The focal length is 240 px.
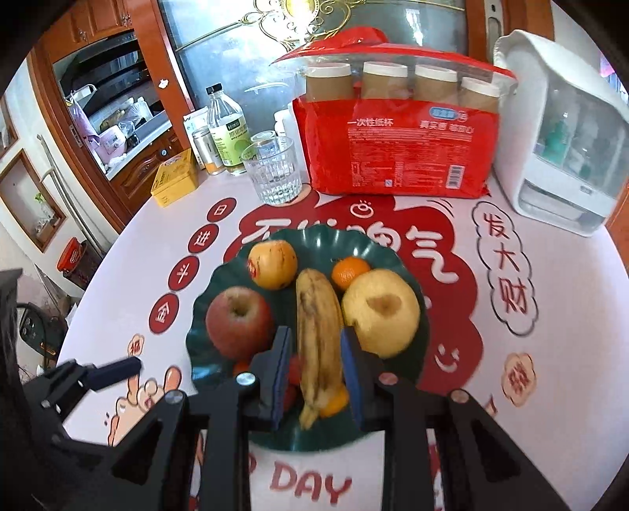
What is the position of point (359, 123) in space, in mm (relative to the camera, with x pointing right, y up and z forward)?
(52, 175, 244)

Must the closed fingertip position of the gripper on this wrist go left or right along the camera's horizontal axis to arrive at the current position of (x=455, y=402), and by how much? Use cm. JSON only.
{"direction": "right", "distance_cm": 4.6}

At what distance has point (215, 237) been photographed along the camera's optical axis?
0.348 m

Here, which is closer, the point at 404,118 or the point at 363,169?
the point at 404,118

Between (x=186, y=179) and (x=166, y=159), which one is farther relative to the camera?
(x=166, y=159)

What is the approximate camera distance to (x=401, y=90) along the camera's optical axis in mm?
209

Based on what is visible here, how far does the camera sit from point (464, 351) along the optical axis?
0.194m

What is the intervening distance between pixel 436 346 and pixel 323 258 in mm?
153

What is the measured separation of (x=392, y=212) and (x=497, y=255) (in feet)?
0.524

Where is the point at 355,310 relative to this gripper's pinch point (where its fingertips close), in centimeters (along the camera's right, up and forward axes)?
(3.0, 0.6, 5.1)

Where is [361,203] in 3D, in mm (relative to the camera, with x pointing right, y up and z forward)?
(67, 99, 338)

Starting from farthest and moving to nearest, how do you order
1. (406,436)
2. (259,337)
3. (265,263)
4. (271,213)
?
(271,213) > (265,263) > (259,337) > (406,436)

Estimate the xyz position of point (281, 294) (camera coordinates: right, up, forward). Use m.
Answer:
(-0.037, -0.025, 0.258)

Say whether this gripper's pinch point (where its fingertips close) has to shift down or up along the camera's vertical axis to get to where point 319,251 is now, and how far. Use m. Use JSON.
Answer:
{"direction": "up", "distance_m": 0.058}

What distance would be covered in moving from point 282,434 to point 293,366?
6.3 cm

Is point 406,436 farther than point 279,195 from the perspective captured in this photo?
No

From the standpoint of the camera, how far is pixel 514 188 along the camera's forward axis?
0.829 ft

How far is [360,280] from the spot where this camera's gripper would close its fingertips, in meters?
0.080

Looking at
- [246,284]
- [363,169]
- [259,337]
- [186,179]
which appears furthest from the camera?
[186,179]

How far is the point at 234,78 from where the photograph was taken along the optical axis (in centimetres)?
37.4

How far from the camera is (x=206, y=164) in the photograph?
1.502 feet

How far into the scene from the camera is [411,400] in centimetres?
6.6

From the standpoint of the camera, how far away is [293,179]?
35.3cm

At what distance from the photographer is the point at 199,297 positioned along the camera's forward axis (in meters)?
0.249

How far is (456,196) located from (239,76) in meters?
0.487

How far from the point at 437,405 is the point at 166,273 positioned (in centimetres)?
37.6

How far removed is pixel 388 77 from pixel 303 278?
0.248 meters
